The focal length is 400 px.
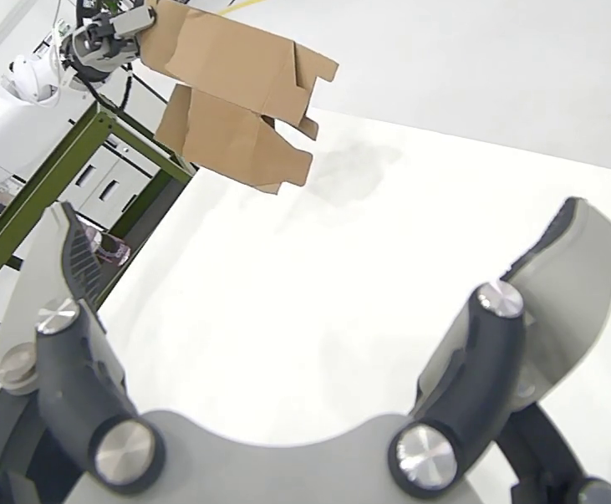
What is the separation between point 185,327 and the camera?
561 mm

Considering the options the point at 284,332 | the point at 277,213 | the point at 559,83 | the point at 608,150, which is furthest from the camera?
the point at 559,83

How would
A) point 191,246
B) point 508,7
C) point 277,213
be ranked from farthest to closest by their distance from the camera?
point 508,7 → point 191,246 → point 277,213

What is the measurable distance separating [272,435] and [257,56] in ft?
1.18

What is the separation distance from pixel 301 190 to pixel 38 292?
449 millimetres

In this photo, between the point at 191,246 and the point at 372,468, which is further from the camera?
the point at 191,246

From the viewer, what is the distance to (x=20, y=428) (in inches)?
3.00

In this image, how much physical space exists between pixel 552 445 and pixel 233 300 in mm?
456

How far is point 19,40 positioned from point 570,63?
6.06m

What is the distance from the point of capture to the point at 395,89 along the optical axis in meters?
1.29

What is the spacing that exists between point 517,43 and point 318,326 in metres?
1.11

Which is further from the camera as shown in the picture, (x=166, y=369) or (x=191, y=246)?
(x=191, y=246)

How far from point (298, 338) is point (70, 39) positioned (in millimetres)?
422

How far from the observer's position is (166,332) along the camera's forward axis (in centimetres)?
58.8

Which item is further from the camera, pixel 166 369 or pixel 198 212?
pixel 198 212

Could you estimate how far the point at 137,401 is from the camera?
56.5 cm

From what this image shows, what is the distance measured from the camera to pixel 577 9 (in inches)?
38.16

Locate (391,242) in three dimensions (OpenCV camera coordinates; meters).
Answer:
(0.084, -0.011, 0.389)

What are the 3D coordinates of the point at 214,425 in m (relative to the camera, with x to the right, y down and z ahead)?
(-0.095, 0.179, 0.448)

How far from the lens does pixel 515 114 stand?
979 mm

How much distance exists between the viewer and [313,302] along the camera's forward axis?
42.7 cm

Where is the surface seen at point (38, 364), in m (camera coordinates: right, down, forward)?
(-0.050, 0.021, 0.076)

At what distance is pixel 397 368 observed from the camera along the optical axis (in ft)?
1.10
